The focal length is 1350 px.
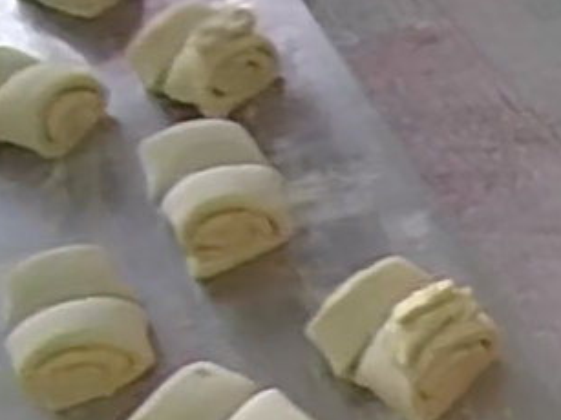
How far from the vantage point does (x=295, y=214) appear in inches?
29.14

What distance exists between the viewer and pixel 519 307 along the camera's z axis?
1685mm

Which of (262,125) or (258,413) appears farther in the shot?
(262,125)

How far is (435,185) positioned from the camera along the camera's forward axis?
1875 millimetres

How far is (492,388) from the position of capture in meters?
0.625

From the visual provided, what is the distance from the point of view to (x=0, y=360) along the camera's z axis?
68.2cm

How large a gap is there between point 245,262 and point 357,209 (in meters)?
0.073

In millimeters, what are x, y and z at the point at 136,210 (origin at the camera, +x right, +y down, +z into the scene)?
(-79, 0, 762)

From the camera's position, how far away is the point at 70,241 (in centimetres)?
72.6

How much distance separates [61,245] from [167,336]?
8.0 cm

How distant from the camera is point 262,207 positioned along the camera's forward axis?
0.719 meters

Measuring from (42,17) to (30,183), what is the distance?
177mm

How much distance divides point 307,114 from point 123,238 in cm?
14.3

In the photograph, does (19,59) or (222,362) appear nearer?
(222,362)

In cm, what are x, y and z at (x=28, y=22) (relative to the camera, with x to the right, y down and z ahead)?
(-16.7, -12.5, 92.6)

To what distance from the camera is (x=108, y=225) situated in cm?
74.8

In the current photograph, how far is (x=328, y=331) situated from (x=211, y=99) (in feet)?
0.702

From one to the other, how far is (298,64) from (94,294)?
22.4 cm

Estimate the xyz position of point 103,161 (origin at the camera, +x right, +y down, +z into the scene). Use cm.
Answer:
(-10.2, -2.8, 80.6)

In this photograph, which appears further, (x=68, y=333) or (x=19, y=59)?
(x=19, y=59)

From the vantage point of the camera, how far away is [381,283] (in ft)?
2.139
